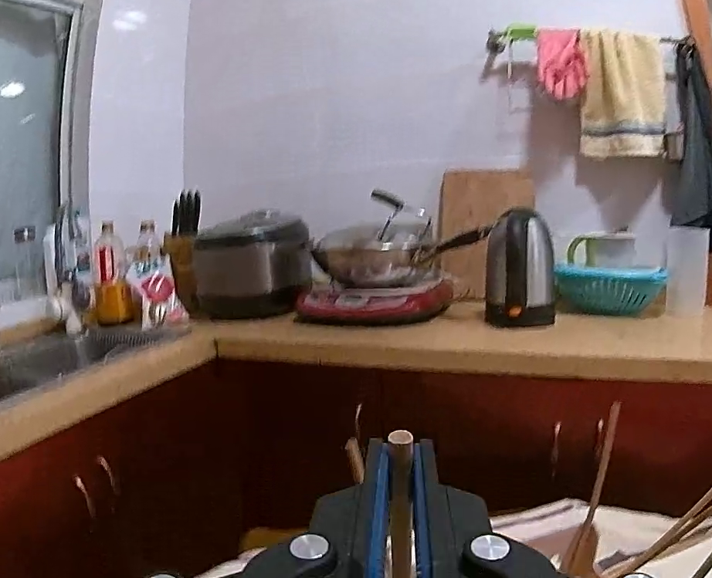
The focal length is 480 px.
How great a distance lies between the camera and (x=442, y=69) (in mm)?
1261

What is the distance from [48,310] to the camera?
1.054m

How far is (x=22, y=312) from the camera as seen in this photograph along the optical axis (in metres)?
1.034

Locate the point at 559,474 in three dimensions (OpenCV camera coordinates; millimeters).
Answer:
(351, 319, 726)

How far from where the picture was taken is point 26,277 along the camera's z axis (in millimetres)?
1114

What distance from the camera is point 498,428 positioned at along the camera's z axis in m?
0.759

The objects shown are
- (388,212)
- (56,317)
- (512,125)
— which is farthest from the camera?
(388,212)

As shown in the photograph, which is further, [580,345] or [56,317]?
[56,317]

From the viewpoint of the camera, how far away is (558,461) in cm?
72.5

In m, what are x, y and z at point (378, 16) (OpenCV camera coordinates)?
(0.051, -0.851, 1.307)

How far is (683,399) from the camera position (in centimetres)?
63.4

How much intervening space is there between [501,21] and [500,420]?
1.100 meters

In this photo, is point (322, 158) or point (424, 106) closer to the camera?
point (424, 106)

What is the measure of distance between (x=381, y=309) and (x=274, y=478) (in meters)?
0.434

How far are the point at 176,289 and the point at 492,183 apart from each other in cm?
88.3

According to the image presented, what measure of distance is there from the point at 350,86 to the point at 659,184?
94.0cm

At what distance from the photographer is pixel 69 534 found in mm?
561

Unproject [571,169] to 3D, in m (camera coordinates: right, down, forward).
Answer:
(0.570, -0.336, 1.166)

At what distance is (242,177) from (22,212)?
2.427ft

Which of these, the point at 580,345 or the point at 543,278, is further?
the point at 543,278

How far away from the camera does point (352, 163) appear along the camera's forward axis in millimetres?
1398

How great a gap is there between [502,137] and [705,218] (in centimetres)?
59.0

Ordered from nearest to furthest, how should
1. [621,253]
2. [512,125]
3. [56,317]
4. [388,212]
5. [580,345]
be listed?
[580,345]
[621,253]
[56,317]
[512,125]
[388,212]
